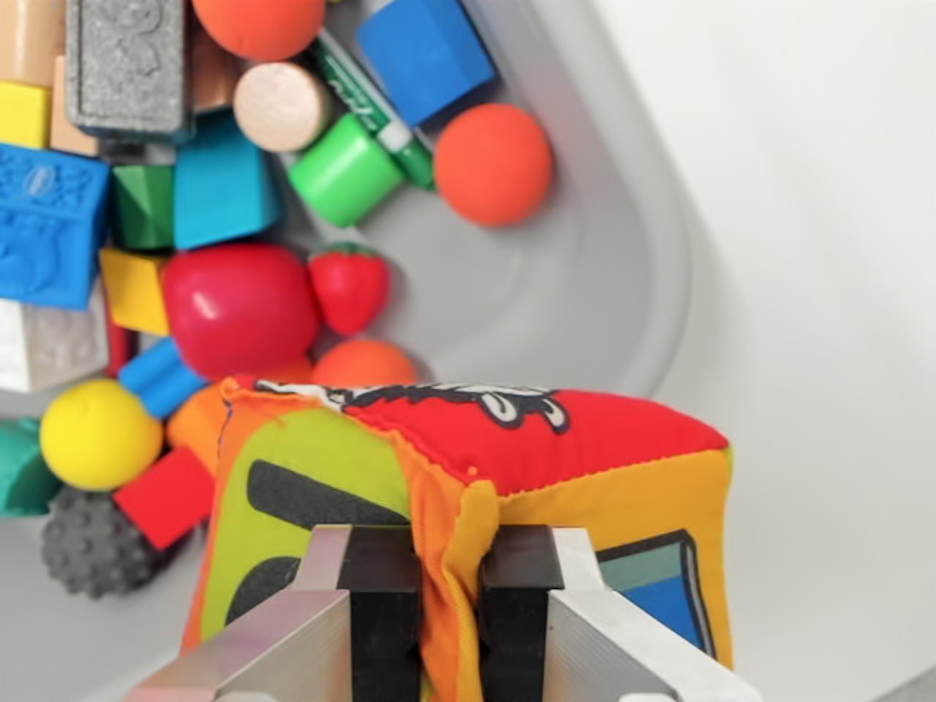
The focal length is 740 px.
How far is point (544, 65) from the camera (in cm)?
32.2
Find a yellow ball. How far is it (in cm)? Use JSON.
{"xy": [98, 438], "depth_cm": 40.5}
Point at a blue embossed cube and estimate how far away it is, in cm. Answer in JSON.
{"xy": [53, 193], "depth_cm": 35.4}
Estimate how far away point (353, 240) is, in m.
0.425
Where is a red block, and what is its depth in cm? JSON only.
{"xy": [167, 500], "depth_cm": 42.3}
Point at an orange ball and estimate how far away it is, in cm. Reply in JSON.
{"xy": [492, 152], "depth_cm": 36.1}
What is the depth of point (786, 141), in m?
0.422
